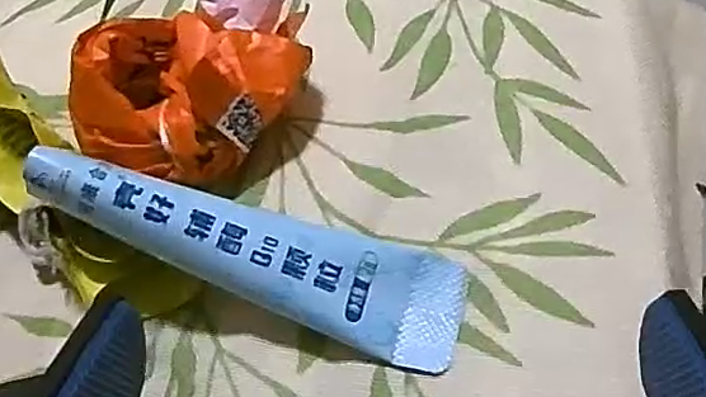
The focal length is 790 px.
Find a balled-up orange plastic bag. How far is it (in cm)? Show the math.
Location: (178, 94)
Edge pixels: (74, 132), (311, 54)
Size in the image = sqrt((311 - 74)^2 + (132 - 54)^2) = 250 px
Physical size: about 5.6 cm
Depth = focal length * physical size / size in the image = 790 * 5.6 / 250 = 17.7 cm
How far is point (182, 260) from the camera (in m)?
0.139
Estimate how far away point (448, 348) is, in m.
0.143
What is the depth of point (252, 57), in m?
0.170
